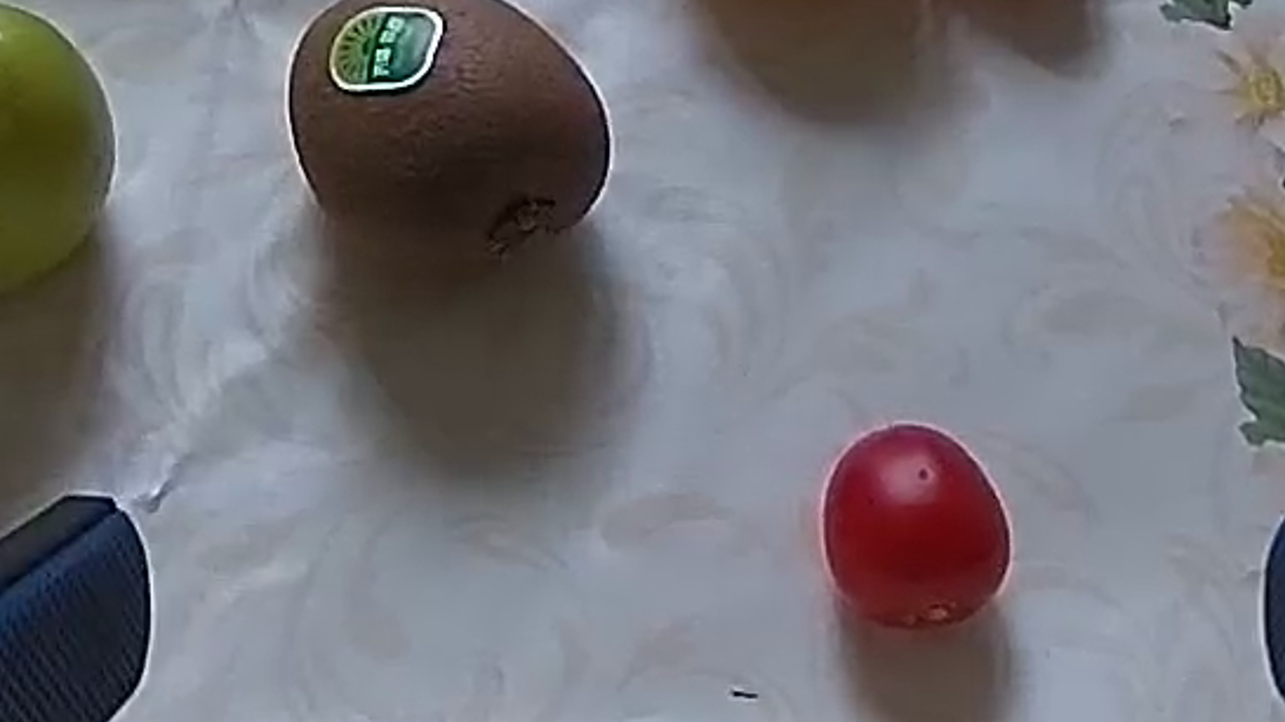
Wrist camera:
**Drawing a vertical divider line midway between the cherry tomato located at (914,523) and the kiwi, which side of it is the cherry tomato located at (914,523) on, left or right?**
right

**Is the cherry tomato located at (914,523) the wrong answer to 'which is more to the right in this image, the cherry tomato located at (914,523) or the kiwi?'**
no

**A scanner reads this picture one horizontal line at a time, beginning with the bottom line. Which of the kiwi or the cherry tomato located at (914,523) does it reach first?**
the cherry tomato

